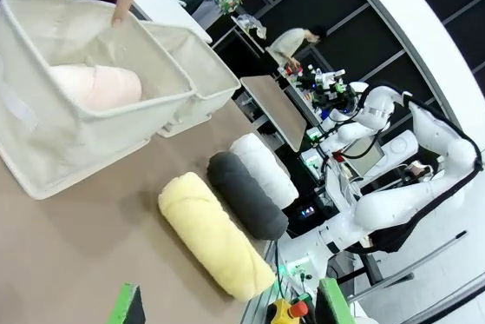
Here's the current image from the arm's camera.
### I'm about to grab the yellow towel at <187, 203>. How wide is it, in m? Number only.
0.075

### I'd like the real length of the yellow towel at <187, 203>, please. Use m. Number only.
0.212

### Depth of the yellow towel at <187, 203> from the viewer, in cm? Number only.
43.8

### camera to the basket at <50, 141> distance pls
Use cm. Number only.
27.9

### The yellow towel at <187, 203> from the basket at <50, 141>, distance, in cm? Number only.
21.1

